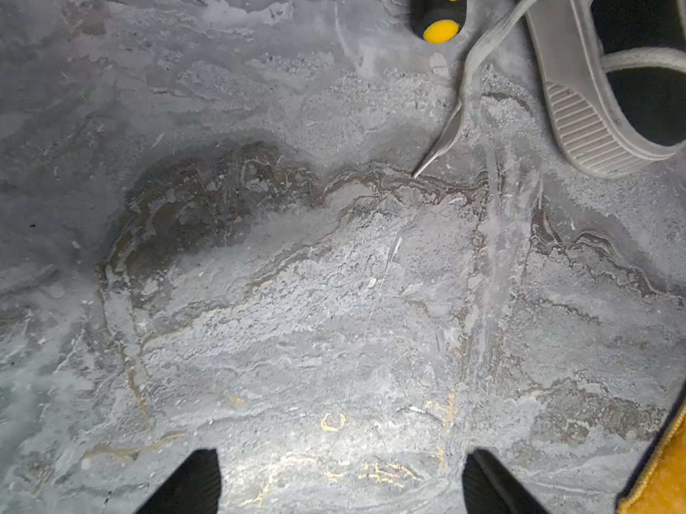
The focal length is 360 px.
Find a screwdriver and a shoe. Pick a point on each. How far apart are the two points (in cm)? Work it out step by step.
Screwdriver: pixel (438, 23), depth ≈ 18.8 cm
Shoe: pixel (629, 90), depth ≈ 20.1 cm
Offset in the image plane ≈ 11.5 cm
Depth offset = 20.1 - 18.8 = 1.3 cm
Total distance = √(offset in the image plane² + depth offset²) = √(11.5² + 1.3²) = 11.6 cm
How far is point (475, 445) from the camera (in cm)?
22.8
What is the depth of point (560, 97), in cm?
22.1
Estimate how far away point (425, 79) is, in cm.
21.0
